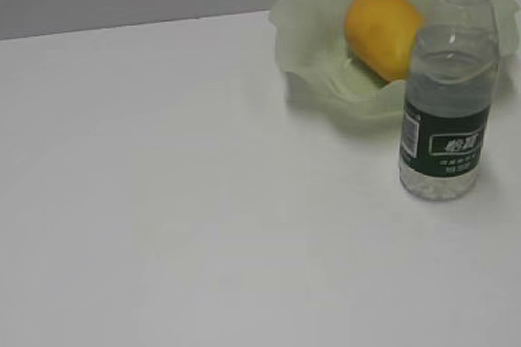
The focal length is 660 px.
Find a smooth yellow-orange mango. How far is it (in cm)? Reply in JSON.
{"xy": [381, 23], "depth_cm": 56.1}
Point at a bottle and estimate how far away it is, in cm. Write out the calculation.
Position in the image: (456, 50)
Endpoints: (409, 73), (493, 87)
Apparent size = sqrt((493 - 409)^2 + (87 - 73)^2) = 85 px
True size: about 5.4 cm
Depth = focal length * true size / apparent size = 660 * 5.4 / 85 = 41.9 cm
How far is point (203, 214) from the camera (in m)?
0.495
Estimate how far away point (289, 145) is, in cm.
54.2
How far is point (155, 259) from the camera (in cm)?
46.7
